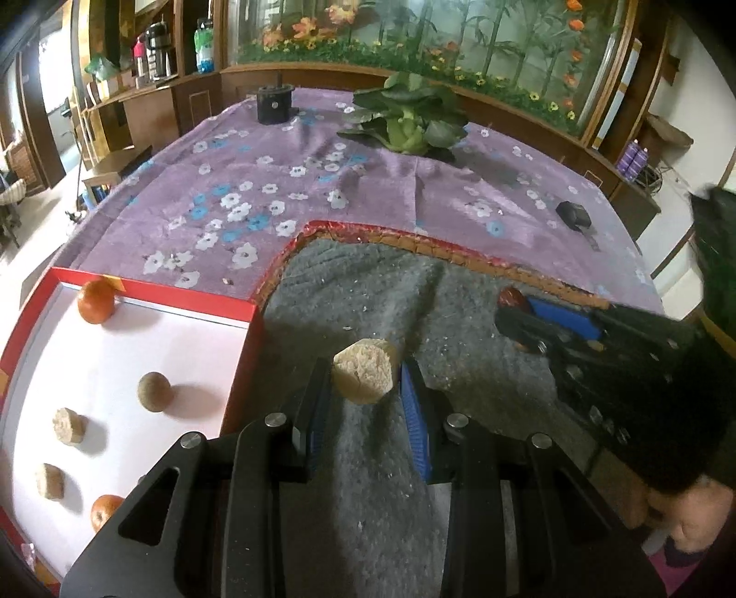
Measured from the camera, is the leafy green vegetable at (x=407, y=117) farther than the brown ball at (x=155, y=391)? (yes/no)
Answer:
Yes.
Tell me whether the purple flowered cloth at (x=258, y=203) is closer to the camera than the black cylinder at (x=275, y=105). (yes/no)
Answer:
Yes.
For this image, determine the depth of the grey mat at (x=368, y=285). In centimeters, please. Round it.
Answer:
21 centimeters.
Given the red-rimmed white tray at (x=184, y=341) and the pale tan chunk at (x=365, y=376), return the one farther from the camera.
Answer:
The red-rimmed white tray.
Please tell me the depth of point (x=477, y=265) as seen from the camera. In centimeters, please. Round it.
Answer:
24 centimeters.
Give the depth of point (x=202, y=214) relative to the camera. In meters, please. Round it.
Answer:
0.25 meters.
